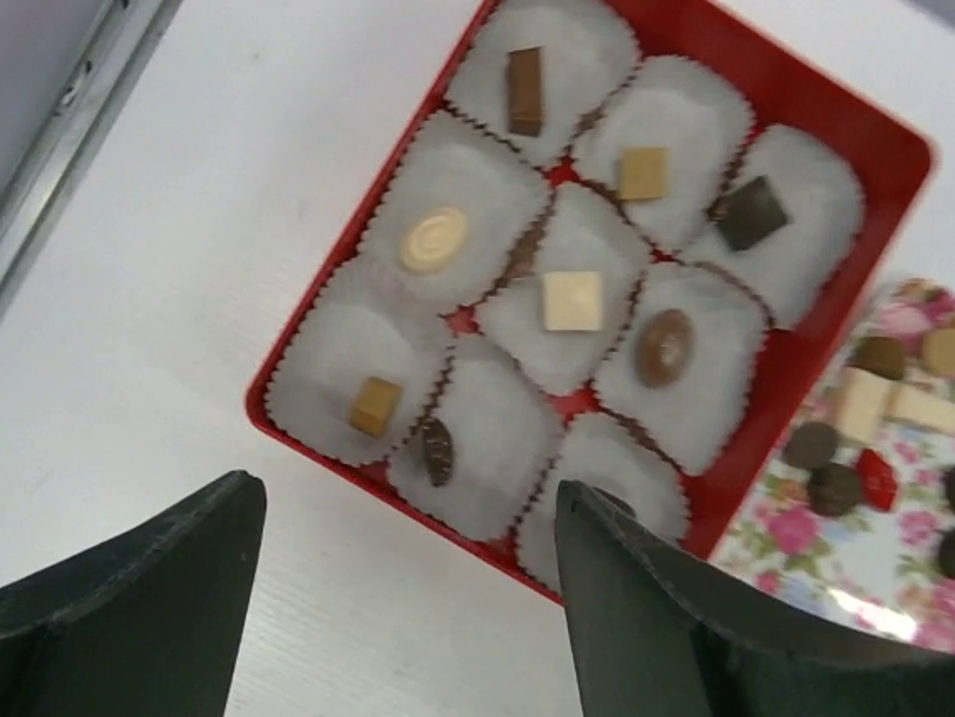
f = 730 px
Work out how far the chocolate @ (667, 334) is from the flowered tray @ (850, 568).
around 15.4 centimeters
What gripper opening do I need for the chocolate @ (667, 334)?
around 2.8 centimeters
